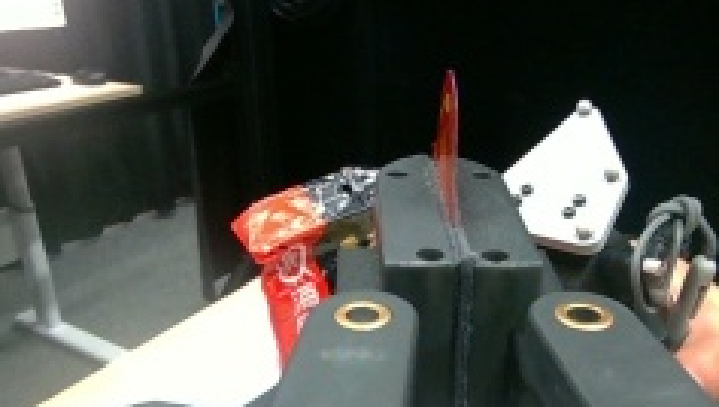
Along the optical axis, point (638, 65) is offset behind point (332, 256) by 0.71 metres.
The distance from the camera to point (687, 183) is 1.15 metres.
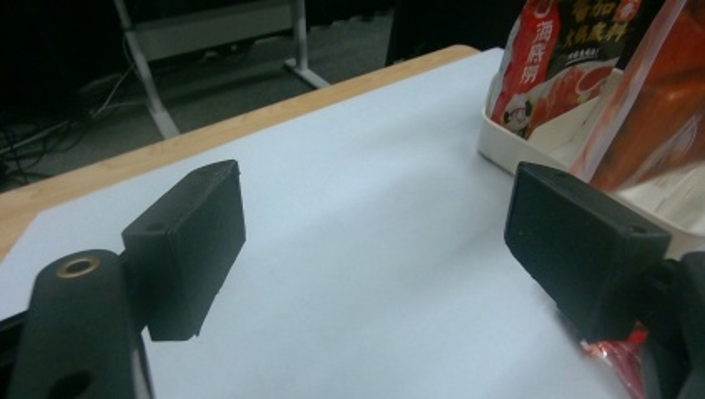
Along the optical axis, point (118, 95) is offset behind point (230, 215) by 1.62 metres.
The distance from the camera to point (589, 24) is 0.35 metres.
